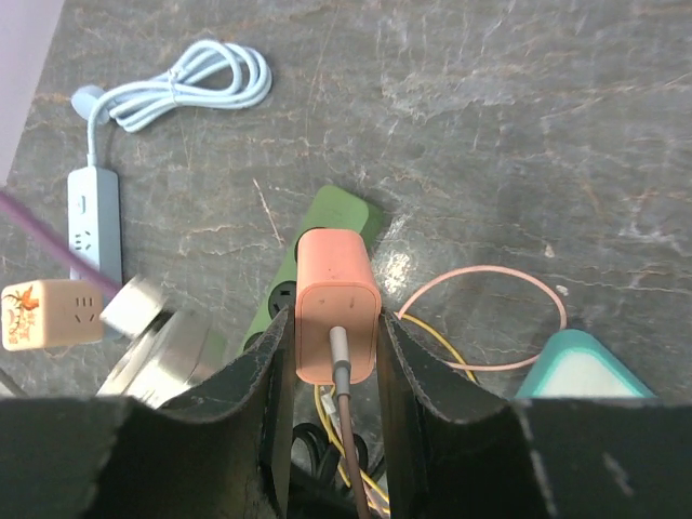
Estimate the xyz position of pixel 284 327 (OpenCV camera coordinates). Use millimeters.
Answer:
(-17, 20, 126)

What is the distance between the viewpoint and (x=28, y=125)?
1.654 ft

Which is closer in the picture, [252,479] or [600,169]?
[252,479]

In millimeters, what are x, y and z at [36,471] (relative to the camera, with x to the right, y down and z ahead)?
(-22, 15, 31)

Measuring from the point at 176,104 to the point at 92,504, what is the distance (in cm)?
41.2

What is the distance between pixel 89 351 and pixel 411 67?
418 millimetres

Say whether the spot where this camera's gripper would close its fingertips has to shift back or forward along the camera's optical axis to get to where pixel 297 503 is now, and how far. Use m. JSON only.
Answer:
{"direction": "forward", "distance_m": 0.069}

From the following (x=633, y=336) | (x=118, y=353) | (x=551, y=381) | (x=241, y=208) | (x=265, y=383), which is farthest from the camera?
(x=118, y=353)

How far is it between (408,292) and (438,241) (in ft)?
0.140

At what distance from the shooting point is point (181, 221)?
0.399 metres

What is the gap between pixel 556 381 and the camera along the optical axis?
0.224 metres

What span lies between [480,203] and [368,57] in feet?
0.482

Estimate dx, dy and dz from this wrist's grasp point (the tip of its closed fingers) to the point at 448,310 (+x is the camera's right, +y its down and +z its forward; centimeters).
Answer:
(7.5, 1.5, 14.7)

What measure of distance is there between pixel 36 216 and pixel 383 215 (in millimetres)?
425

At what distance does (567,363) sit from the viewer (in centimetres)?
22.1

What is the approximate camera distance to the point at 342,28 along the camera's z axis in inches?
13.42

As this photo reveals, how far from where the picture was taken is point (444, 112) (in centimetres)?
30.4

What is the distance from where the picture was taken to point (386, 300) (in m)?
0.315

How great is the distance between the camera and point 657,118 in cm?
25.3

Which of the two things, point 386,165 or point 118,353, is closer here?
point 386,165

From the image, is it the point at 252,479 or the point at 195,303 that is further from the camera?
the point at 195,303

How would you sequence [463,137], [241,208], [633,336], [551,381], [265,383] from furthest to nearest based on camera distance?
[241,208] → [463,137] → [633,336] → [551,381] → [265,383]

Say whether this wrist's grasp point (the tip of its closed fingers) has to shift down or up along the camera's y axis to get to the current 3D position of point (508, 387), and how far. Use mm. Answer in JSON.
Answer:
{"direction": "down", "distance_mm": 63}

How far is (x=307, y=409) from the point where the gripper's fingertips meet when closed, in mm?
211

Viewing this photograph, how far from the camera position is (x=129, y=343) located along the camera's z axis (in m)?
0.419

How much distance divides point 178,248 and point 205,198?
0.055 metres

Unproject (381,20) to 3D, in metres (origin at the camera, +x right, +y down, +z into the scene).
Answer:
(0.029, -0.188, 0.328)
